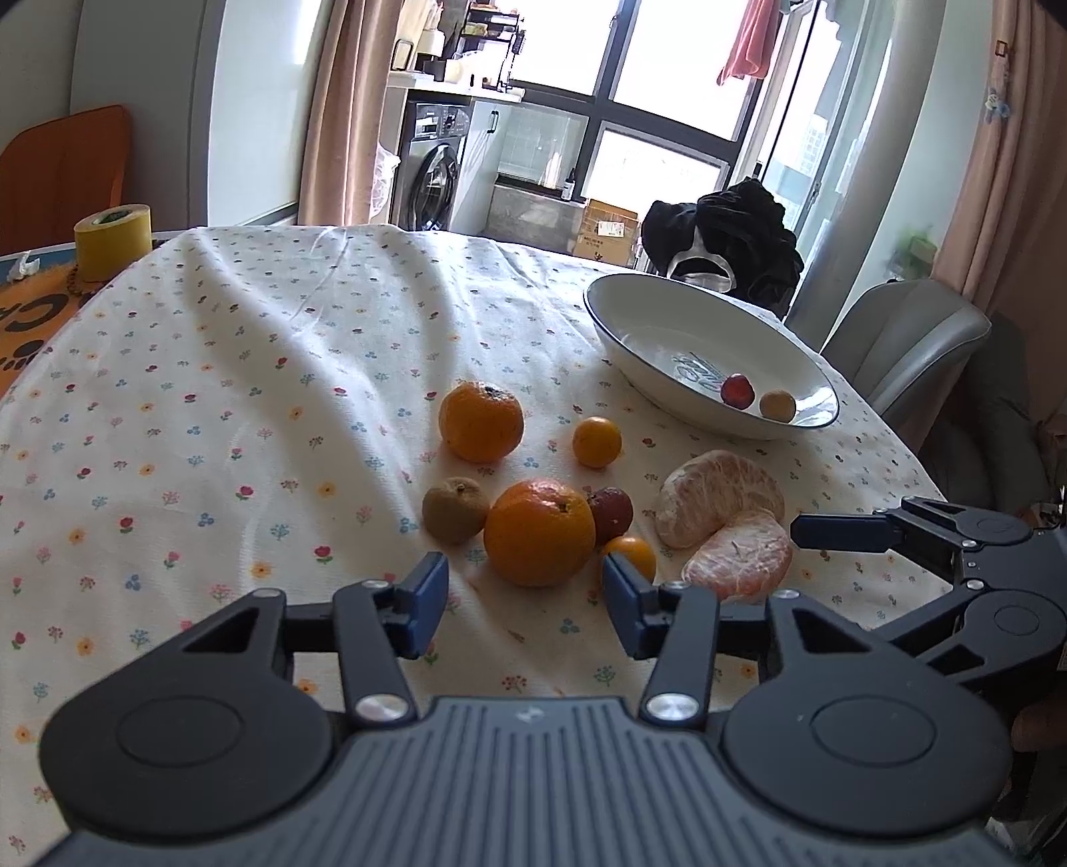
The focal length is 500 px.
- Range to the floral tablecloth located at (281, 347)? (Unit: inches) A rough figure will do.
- 10 in
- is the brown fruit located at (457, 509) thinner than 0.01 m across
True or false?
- false
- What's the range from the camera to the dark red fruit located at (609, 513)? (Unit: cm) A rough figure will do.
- 20 cm
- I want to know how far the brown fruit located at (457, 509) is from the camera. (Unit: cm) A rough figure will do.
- 18 cm
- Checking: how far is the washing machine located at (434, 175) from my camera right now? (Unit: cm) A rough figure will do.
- 166 cm
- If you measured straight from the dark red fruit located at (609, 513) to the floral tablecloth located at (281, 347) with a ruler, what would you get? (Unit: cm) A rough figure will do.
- 19 cm
